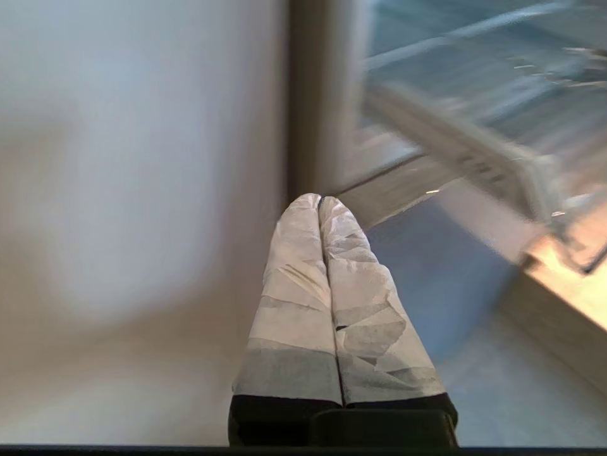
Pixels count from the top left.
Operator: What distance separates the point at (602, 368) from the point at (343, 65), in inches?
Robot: Estimated: 51.6 inches.
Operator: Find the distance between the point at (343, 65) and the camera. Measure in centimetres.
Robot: Approximately 37.7 centimetres.
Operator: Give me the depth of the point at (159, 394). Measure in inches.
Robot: It's 22.3 inches away.
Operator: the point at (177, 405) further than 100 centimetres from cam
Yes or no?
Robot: No
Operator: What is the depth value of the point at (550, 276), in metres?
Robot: 1.469 metres or so.
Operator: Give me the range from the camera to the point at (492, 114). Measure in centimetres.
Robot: About 61.2 centimetres from the camera.
